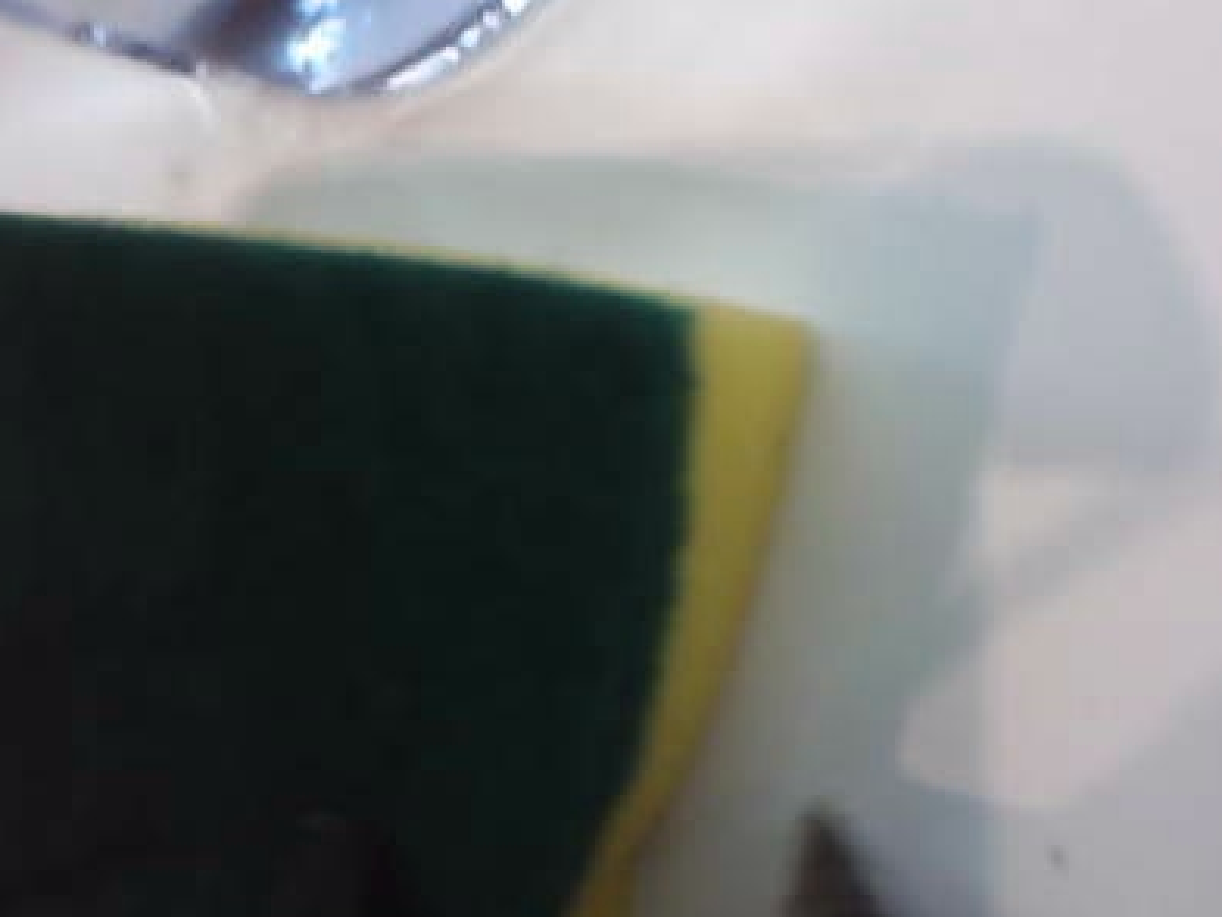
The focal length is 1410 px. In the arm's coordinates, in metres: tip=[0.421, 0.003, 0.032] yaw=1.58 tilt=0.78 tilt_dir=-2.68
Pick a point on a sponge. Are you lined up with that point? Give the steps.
Sponge: at (254, 562)
Where the gripper would land if lowered vertically: (605, 843)
Error right in the image ≈ -0.024 m
Error up in the image ≈ 0.017 m
Image right, in the arm's axes = (cos(yaw), sin(yaw)) = (cos(1.58), sin(1.58)) = (-0.009, 1.000)
Image up, in the arm's axes = (-sin(yaw), cos(yaw)) = (-1.000, -0.009)
Move = error right * image right + error up * image up = -0.024 * (-0.009, 1.000) + 0.017 * (-1.000, -0.009) = (-0.017, -0.024) m
Goal = tip + move = (0.421, 0.003) + (-0.017, -0.024) = (0.404, -0.021) m
Distance to move = sqrt((-0.017)^2 + (-0.024)^2) = 0.029 m
Lined up (within 0.02 m)? 0.029 >= 0.02, so no
